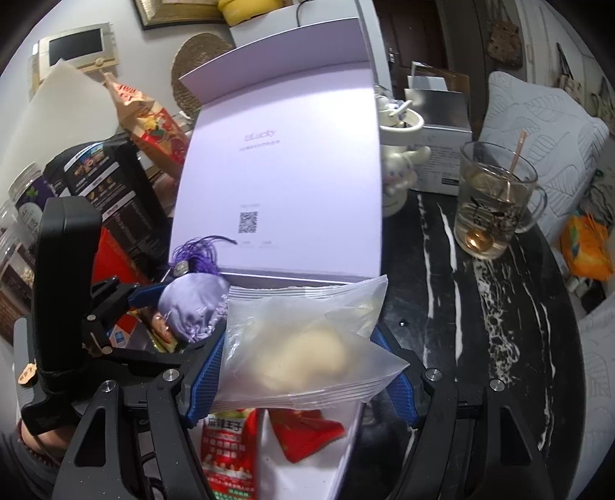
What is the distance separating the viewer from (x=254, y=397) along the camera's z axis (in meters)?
0.093

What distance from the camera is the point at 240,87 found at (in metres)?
0.224

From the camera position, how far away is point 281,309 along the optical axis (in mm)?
102

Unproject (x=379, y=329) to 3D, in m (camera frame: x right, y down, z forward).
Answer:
(0.034, 0.029, 0.098)

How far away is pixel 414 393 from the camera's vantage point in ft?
0.213

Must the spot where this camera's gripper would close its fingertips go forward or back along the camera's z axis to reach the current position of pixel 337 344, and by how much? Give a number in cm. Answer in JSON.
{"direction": "back", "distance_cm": 3.7}

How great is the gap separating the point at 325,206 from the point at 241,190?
8.2cm

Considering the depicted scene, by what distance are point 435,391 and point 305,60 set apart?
0.938ft

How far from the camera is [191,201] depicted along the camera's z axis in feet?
0.757

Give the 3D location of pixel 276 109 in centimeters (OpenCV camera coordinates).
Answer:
(-2.6, -15.2, 20.1)

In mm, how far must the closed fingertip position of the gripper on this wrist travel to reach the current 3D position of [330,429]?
78

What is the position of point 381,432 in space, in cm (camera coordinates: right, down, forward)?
(5.9, 12.7, 13.8)

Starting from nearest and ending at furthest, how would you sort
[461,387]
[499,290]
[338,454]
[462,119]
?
[461,387] → [338,454] → [499,290] → [462,119]

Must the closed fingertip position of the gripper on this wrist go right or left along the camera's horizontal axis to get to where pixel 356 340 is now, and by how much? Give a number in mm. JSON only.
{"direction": "right", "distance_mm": 20}

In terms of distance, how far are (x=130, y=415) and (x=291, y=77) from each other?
11.79 inches

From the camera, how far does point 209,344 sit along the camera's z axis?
0.304ft

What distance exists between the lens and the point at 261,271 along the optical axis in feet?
0.633

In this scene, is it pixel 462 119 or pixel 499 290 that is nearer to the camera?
pixel 499 290

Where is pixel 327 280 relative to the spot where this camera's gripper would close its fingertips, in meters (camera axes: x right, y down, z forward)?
(0.017, -0.023, 0.044)

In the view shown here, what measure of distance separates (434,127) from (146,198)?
0.388 metres

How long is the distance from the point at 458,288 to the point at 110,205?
434 millimetres

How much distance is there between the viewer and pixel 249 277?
0.199 metres

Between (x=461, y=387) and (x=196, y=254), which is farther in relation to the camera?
(x=196, y=254)

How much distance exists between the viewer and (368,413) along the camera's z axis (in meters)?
0.151

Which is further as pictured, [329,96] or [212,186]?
[212,186]

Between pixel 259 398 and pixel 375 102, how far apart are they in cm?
22.9

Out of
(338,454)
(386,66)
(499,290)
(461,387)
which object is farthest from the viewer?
(386,66)
